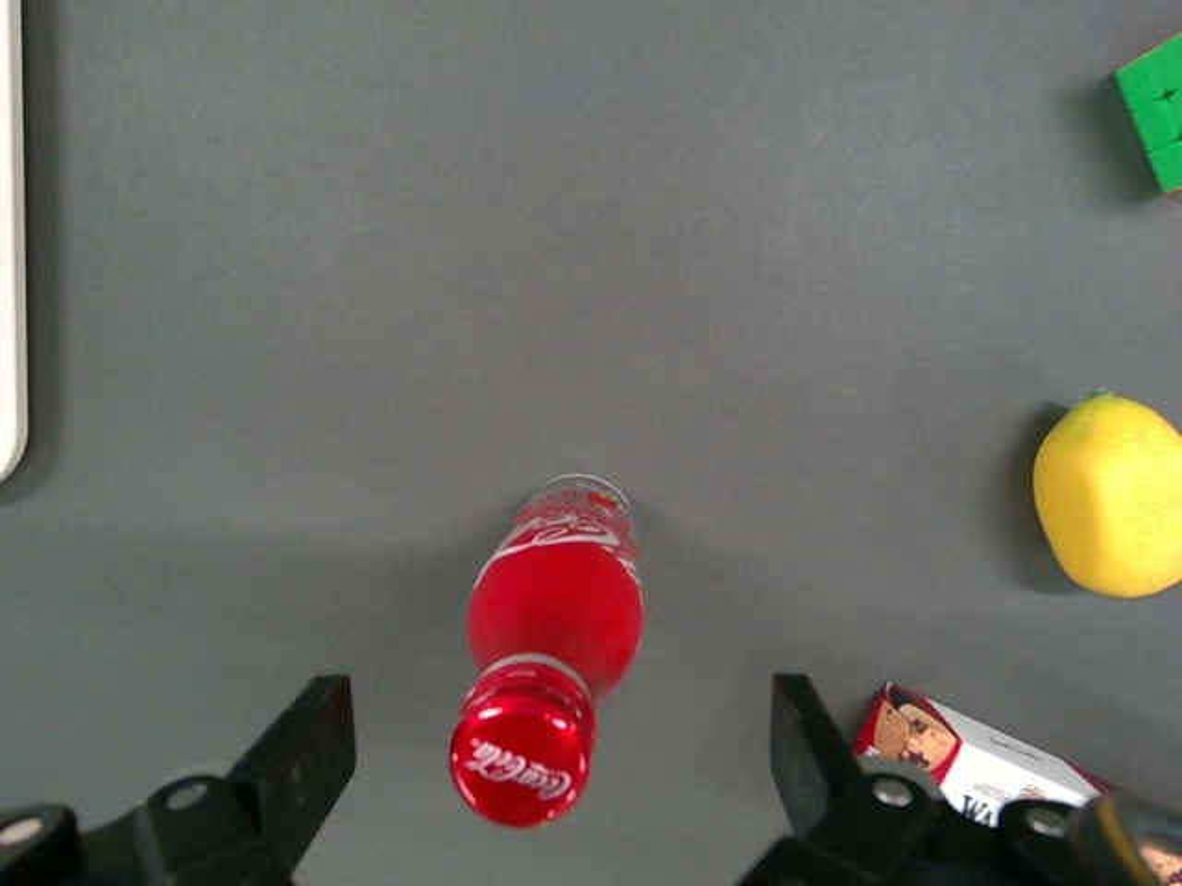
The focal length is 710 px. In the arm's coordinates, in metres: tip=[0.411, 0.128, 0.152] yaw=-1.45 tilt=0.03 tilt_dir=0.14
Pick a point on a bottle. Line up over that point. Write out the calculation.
Bottle: pixel (556, 610)
Where the gripper would land: (554, 688)
Gap right in the image ≈ -0.001 m
Gap up in the image ≈ 0.007 m
Image right, in the arm's axes = (cos(yaw), sin(yaw)) = (cos(-1.45), sin(-1.45)) = (0.121, -0.993)
Image up, in the arm's axes = (-sin(yaw), cos(yaw)) = (0.993, 0.121)
Move = gap right * image right + gap up * image up = -0.001 * (0.121, -0.993) + 0.007 * (0.993, 0.121) = (0.007, 0.002) m
New position = tip + move = (0.411, 0.128) + (0.007, 0.002) = (0.418, 0.130) m
Distance to move = sqrt(0.007^2 + 0.002^2) = 0.007 m
Lined up to begin with (within 0.02 m)? 0.007 < 0.02, so yes
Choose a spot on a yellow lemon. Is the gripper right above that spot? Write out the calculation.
Yellow lemon: pixel (1110, 460)
Where the gripper would land: (554, 688)
Gap right in the image ≈ 0.208 m
Gap up in the image ≈ 0.030 m
Image right, in the arm's axes = (cos(yaw), sin(yaw)) = (cos(-1.45), sin(-1.45)) = (0.121, -0.993)
Image up, in the arm's axes = (-sin(yaw), cos(yaw)) = (0.993, 0.121)
Move = gap right * image right + gap up * image up = 0.208 * (0.121, -0.993) + 0.030 * (0.993, 0.121) = (0.055, -0.203) m
New position = tip + move = (0.411, 0.128) + (0.055, -0.203) = (0.466, -0.075) m
Distance to move = sqrt(0.055^2 + (-0.203)^2) = 0.210 m
Lined up (within 0.02 m)? 0.210 >= 0.02, so no
